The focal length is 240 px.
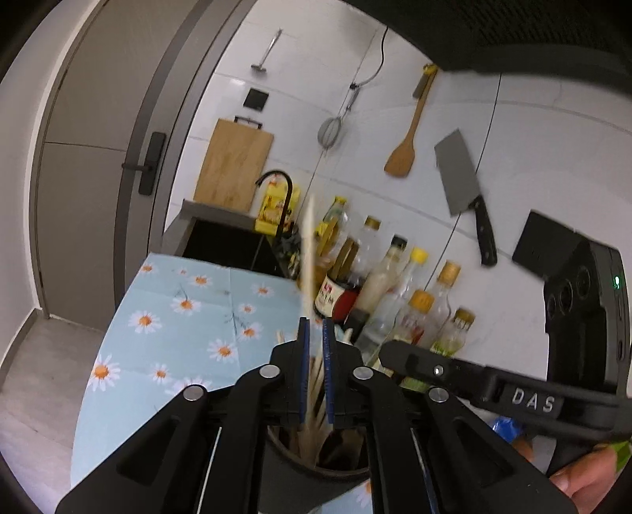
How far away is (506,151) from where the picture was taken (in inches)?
11.92

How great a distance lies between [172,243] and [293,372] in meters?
0.690

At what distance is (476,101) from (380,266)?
43.6 centimetres

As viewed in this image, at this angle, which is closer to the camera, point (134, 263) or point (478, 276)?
point (478, 276)

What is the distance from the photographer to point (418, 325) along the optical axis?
35.8cm

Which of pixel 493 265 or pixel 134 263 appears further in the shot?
pixel 134 263

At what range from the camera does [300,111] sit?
0.908 m

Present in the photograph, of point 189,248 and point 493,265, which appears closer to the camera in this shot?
point 493,265

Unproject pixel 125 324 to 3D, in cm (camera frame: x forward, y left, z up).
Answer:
(29.4, 30.9, -9.7)

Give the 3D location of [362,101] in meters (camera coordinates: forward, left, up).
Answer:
(0.793, -0.177, 0.638)

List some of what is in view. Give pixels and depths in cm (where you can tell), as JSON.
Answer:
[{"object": "dark utensil cup", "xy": [316, 470], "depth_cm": 9.5}, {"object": "pale chopstick", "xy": [309, 253]}]

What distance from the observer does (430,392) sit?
6.6 centimetres

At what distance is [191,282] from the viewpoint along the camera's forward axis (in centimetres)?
49.0

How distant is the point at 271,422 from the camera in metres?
0.066

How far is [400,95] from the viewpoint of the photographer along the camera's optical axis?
0.593m

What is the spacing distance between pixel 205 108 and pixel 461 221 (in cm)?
99.6

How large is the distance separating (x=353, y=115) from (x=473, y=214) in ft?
2.293

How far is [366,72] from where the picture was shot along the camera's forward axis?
807mm
